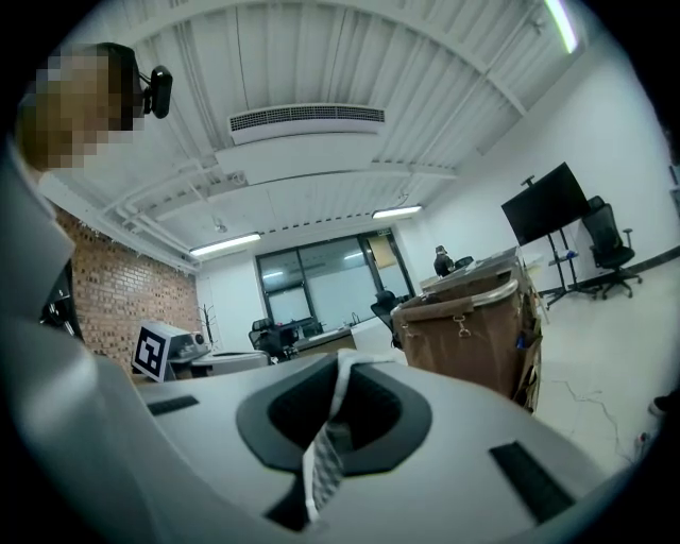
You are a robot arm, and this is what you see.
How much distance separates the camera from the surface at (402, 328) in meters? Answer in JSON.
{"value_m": 0.50}

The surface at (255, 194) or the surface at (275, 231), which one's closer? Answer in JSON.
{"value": "surface at (255, 194)"}

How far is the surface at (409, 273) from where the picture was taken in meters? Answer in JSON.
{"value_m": 3.74}

